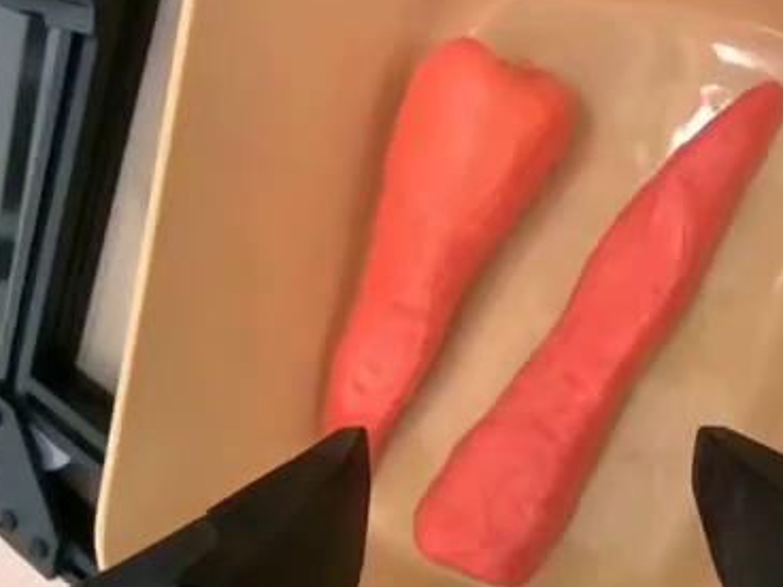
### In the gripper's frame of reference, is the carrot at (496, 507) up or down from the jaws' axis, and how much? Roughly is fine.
4 cm down

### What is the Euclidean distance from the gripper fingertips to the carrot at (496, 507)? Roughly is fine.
7 cm

